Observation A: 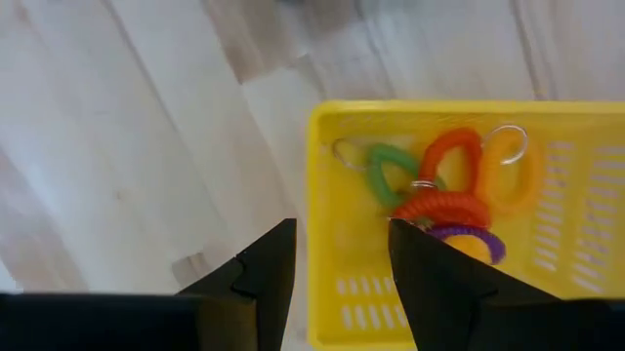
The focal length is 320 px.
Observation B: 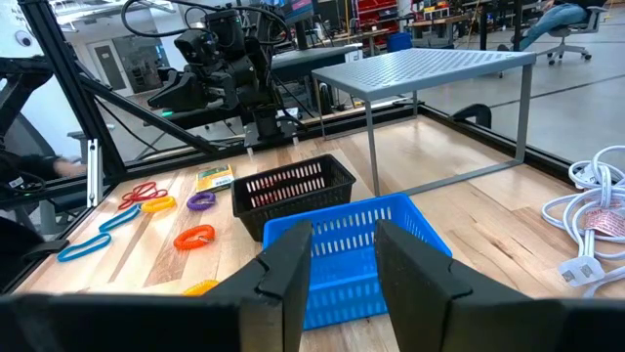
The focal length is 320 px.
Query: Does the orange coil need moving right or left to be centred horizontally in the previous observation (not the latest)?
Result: left
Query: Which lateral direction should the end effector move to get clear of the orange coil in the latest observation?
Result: right
